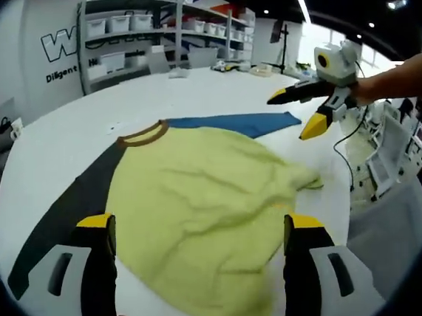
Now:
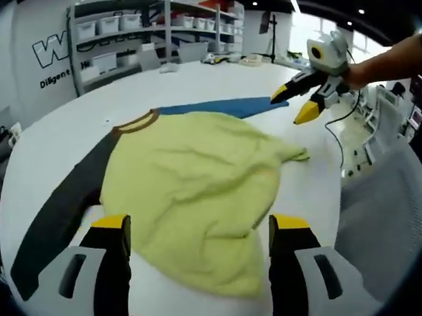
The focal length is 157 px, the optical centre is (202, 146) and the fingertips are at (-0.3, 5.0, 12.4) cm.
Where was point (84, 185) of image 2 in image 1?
[86, 201]
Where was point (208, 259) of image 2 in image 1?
[221, 294]
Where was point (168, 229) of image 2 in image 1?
[179, 262]
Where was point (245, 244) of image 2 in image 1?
[259, 280]
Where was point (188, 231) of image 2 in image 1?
[200, 266]
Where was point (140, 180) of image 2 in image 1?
[147, 204]
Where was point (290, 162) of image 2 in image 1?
[304, 190]
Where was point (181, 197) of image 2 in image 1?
[193, 229]
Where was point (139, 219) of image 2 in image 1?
[147, 249]
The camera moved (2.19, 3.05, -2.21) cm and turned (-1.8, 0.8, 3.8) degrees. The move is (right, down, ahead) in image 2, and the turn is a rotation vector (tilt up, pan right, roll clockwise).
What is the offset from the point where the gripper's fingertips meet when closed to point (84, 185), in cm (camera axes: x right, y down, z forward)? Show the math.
In image 1: (86, 201)
Lens distortion: too large to triangulate
Depth: about 21.3 cm
Right of the camera: about -20.8 cm
Down from the camera: about 6.9 cm
Offset = (right, down, depth) - fingertips = (-20.8, 6.9, 21.3) - (-0.3, 5.0, 12.4) = (-20.5, 1.9, 8.9) cm
Between the fingers? no
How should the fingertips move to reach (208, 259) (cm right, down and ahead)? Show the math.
In image 1: (221, 294)
Lens distortion: too large to triangulate
Depth: about 14.0 cm
Right of the camera: about 0.6 cm
Down from the camera: about 12.4 cm
Offset = (right, down, depth) - fingertips = (0.6, 12.4, 14.0) - (-0.3, 5.0, 12.4) = (0.9, 7.4, 1.6) cm
Between the fingers? no
